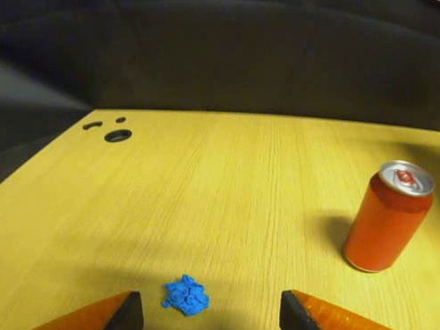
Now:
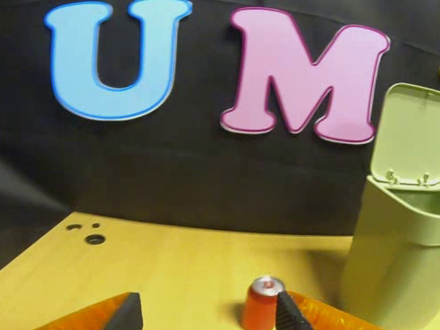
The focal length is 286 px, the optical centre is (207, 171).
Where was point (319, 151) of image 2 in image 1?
[418, 9]
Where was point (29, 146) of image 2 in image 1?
[30, 34]
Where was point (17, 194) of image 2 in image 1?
[22, 98]
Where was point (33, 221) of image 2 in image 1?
[46, 129]
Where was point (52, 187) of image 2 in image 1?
[64, 83]
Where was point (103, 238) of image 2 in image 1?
[129, 133]
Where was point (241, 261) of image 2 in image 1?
[323, 154]
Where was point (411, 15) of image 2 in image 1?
out of view
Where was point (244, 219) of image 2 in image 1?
[322, 102]
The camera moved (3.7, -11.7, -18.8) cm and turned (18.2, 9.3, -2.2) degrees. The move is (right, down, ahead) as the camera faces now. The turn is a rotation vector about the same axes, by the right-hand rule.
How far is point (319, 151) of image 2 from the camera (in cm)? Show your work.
Same point in image 1: (418, 9)
Lens distortion: too large to triangulate
Estimated depth ≈ 62.3 cm
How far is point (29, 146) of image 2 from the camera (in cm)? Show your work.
Same point in image 1: (30, 34)
Lens distortion: too large to triangulate
Estimated depth ≈ 65.9 cm
